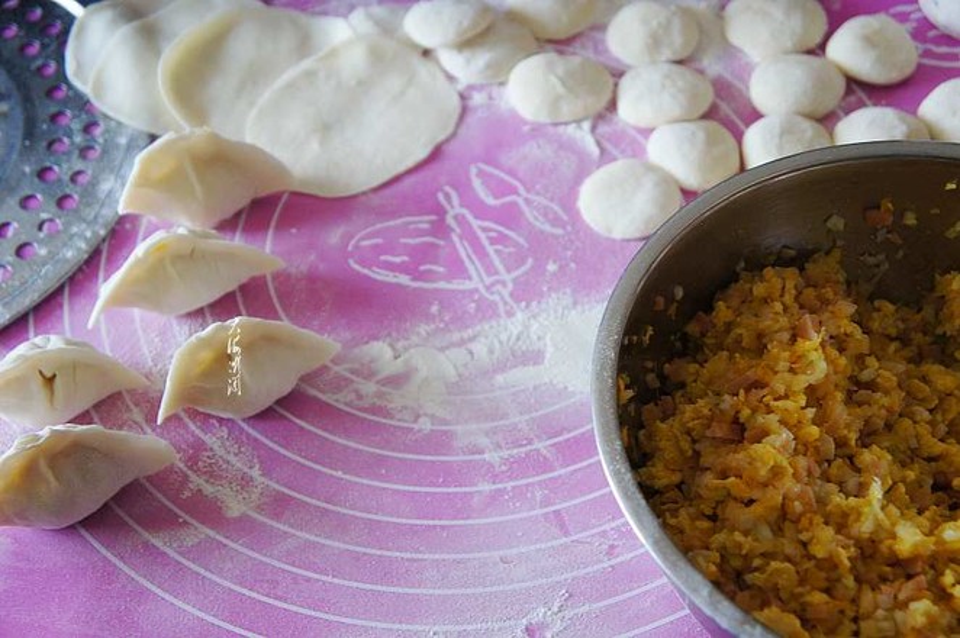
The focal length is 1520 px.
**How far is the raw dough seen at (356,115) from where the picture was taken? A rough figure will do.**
Roughly 65 cm from the viewpoint.

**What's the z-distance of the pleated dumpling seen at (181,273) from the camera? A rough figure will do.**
Somewhere near 59 cm.

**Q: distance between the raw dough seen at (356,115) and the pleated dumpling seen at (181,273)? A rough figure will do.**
Approximately 11 cm.

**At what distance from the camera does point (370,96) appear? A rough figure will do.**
Looks like 66 cm.

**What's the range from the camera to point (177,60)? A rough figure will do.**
It's about 66 cm away.

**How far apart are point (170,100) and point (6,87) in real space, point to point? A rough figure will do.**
Straight line: 8 cm.

